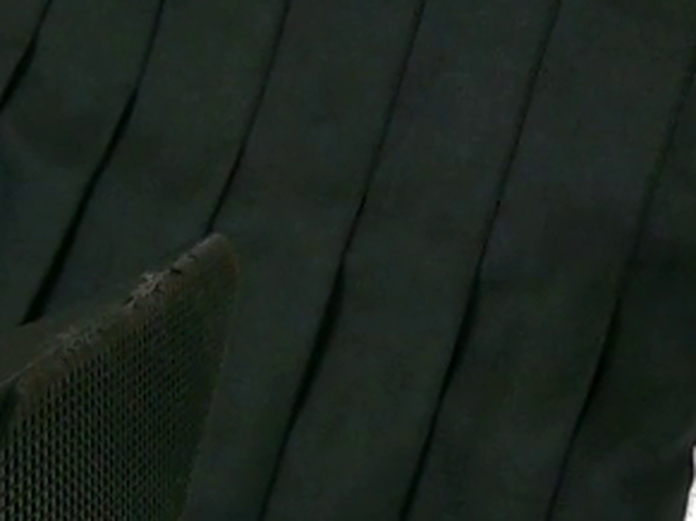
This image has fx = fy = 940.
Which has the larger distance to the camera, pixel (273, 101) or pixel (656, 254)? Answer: pixel (273, 101)
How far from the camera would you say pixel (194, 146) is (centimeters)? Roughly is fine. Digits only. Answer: 32
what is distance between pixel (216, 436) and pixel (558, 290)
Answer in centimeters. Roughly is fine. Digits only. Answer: 13
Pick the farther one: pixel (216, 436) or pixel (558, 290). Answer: pixel (216, 436)
